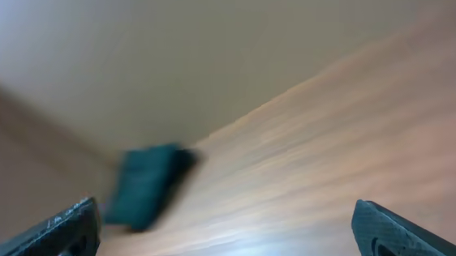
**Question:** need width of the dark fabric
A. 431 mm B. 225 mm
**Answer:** B

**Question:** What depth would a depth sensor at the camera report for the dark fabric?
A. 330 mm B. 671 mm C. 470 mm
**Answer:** B

